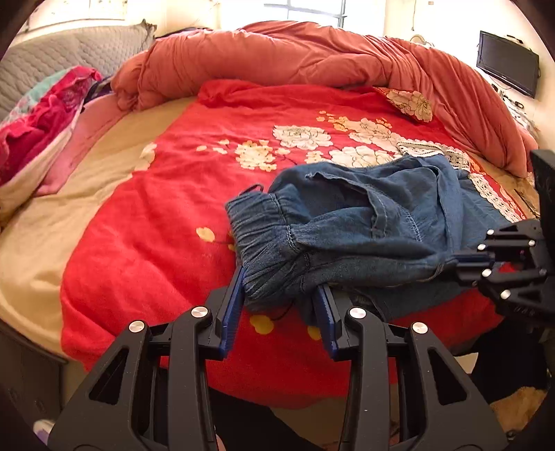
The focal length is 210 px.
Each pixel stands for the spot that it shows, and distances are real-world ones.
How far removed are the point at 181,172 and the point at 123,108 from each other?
0.638m

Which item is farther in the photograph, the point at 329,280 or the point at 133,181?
the point at 133,181

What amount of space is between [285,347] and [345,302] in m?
0.072

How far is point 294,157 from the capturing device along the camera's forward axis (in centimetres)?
29.7

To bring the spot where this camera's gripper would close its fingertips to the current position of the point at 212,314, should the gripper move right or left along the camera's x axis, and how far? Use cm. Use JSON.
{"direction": "left", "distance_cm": 2.5}

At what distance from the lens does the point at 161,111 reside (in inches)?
20.99

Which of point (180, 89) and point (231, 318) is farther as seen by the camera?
point (180, 89)

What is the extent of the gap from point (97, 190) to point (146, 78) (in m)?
0.506

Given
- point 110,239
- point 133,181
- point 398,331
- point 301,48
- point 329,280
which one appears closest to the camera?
point 398,331

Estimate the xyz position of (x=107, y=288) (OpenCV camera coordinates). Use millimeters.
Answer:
(-147, 58, 136)

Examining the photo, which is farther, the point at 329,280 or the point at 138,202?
the point at 138,202

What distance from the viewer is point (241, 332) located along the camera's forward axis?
13.3cm

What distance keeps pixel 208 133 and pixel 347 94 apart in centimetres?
43.8

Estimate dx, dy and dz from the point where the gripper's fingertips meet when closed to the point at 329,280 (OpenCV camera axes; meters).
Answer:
(0.026, -0.005, -0.028)

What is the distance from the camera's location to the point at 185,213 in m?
0.200

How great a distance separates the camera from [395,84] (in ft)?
1.647

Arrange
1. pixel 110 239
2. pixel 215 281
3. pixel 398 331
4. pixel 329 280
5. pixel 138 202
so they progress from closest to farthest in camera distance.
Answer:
pixel 398 331
pixel 329 280
pixel 215 281
pixel 110 239
pixel 138 202

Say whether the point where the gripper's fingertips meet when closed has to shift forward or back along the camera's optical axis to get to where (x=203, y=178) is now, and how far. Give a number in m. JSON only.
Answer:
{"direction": "forward", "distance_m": 0.122}

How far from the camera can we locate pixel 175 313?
0.440ft

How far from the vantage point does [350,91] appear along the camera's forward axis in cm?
55.5

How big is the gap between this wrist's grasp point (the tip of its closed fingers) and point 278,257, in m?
0.028

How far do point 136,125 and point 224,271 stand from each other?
0.581 m

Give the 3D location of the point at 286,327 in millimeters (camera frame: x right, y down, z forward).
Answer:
(6, 74, 138)

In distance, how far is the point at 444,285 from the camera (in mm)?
112

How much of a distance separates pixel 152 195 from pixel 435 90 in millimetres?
850

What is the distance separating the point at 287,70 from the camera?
1.692 ft

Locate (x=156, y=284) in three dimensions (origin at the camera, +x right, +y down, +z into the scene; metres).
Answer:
(-0.099, 0.051, 0.151)
